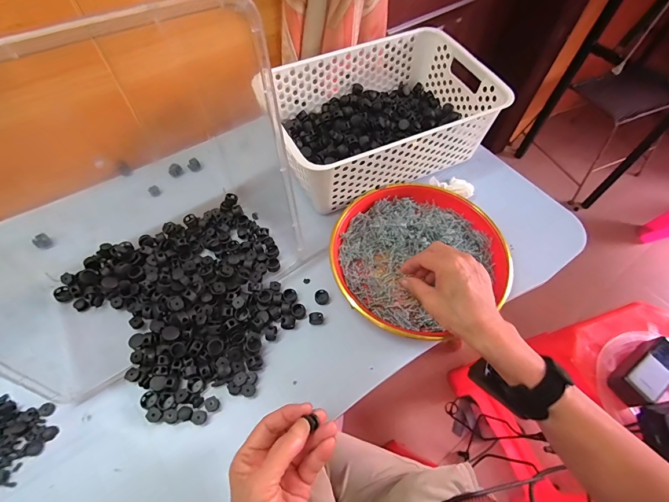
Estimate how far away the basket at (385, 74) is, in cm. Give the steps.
Edges: (292, 171), (511, 89)
Real span ≈ 34.1 cm
Span in pixels = √((511 - 292)² + (171 - 89)²) = 234 px
Focal length ≈ 350 px
Depth = focal length · real span / span in pixels = 350 · 34.1 / 234 = 51.0 cm
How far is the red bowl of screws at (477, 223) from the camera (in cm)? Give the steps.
Edges: (329, 262), (511, 262)
Real span ≈ 23.4 cm
Span in pixels = 511 - 329 = 182 px
Depth = focal length · real span / span in pixels = 350 · 23.4 / 182 = 45.0 cm
